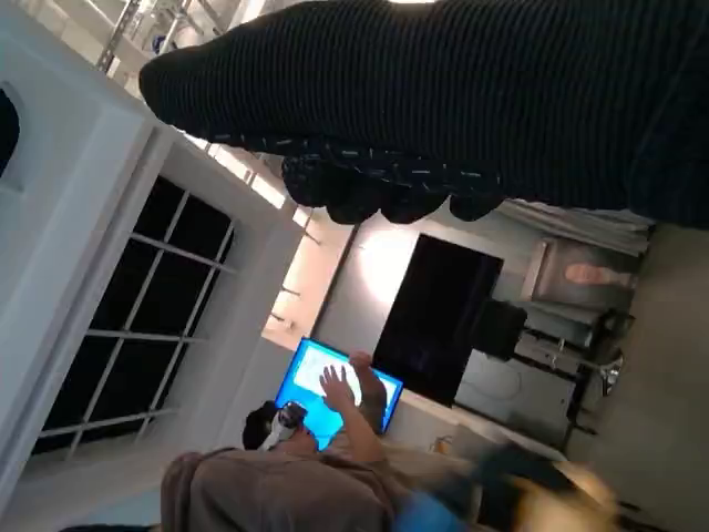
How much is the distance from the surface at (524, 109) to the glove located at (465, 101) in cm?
The surface at (524, 109) and the glove located at (465, 101) are 0.8 cm apart.
